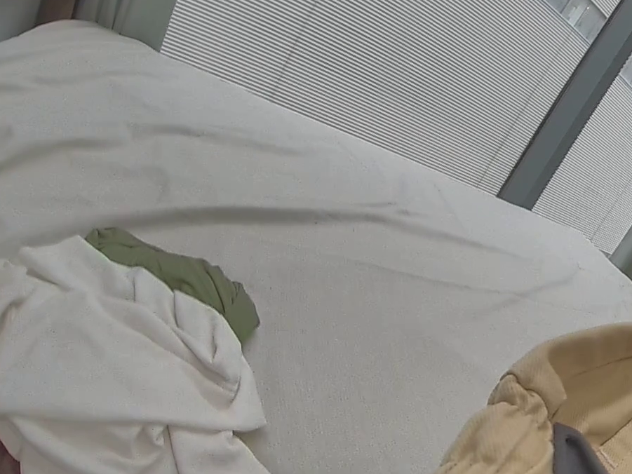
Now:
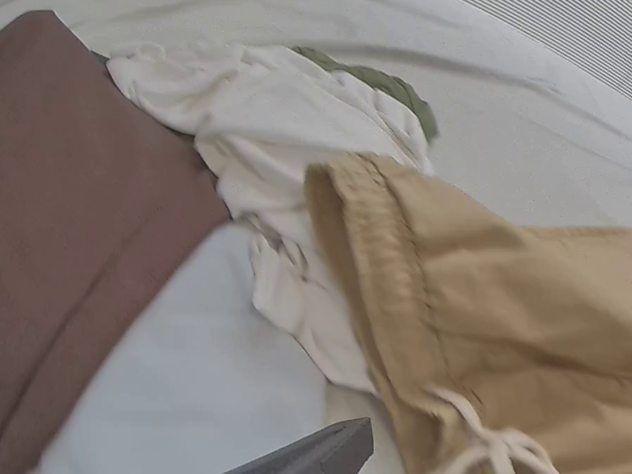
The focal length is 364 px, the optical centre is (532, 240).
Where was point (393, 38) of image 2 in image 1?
[214, 189]
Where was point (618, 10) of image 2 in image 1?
[470, 105]
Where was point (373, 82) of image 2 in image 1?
[173, 279]
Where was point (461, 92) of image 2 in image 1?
[289, 249]
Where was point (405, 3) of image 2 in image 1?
[237, 133]
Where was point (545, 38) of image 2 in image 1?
[399, 142]
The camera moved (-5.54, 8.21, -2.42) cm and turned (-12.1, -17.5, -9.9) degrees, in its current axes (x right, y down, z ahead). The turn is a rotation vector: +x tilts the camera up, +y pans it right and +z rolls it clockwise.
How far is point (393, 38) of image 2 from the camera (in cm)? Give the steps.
In image 1: (214, 189)
Lens distortion: too large to triangulate
Depth by eye: about 46.3 cm
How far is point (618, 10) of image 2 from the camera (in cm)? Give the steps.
In image 1: (470, 105)
Lens distortion: too large to triangulate
Depth by eye: about 116.2 cm
